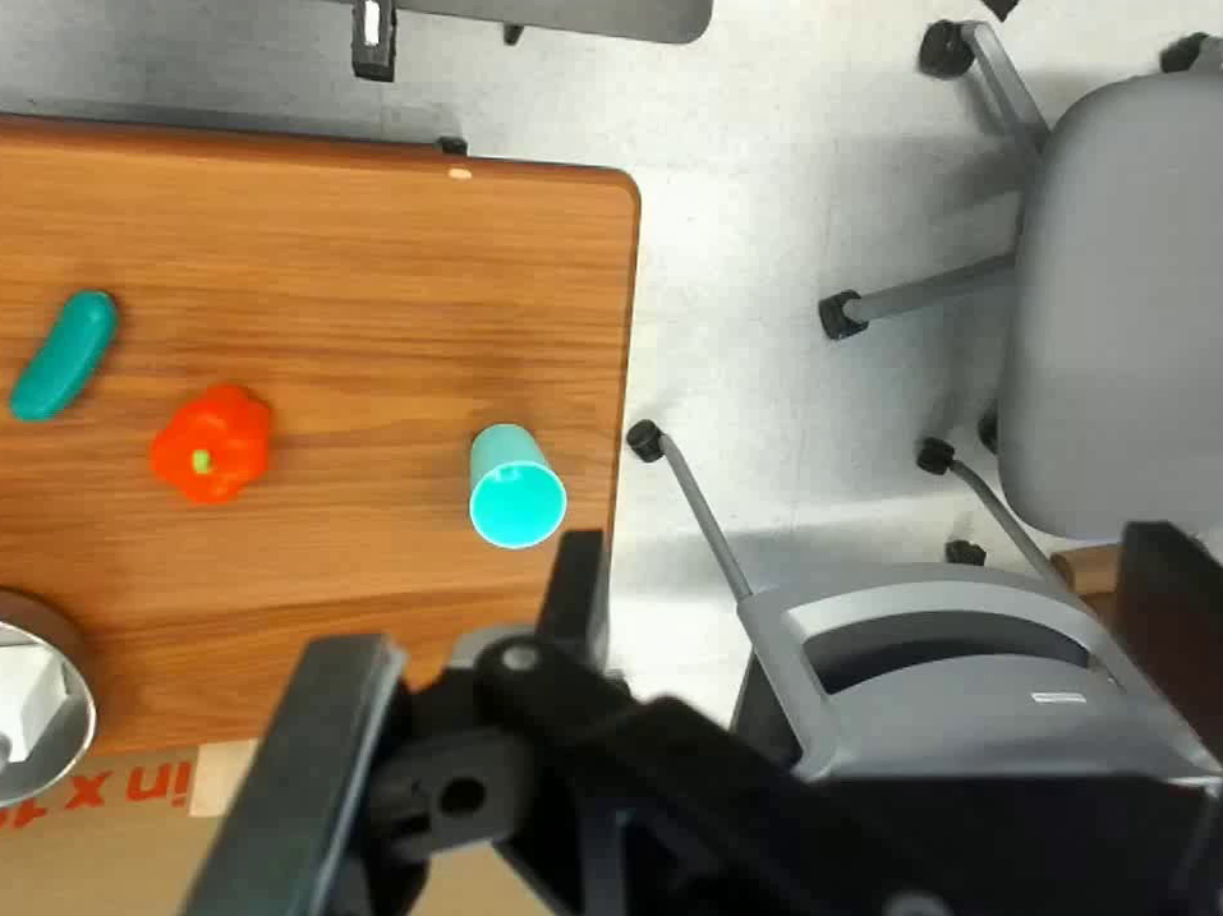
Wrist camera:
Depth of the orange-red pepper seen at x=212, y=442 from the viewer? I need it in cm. From where the picture was taken, the orange-red pepper seen at x=212, y=442 is about 43 cm away.
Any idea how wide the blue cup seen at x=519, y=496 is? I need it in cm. The width across the blue cup seen at x=519, y=496 works out to 4 cm.
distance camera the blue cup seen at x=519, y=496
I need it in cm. The range from the camera to the blue cup seen at x=519, y=496 is 47 cm.
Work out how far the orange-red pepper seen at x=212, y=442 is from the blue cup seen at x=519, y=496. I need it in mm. The distance from the orange-red pepper seen at x=212, y=442 to the blue cup seen at x=519, y=496 is 140 mm.
